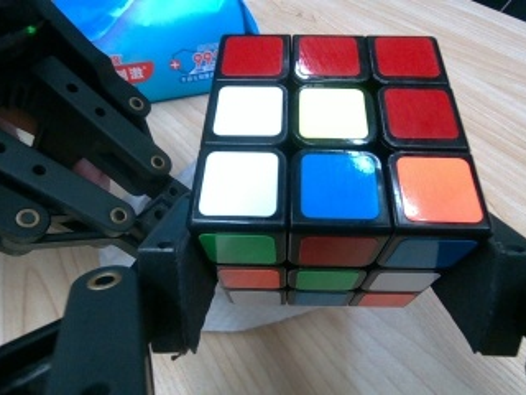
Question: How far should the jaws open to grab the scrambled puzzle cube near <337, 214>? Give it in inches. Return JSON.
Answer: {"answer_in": 1.9}

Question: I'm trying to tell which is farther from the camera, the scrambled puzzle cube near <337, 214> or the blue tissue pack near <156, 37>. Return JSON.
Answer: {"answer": "blue tissue pack"}

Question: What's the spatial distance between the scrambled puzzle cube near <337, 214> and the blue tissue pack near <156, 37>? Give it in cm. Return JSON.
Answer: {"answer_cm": 20.5}

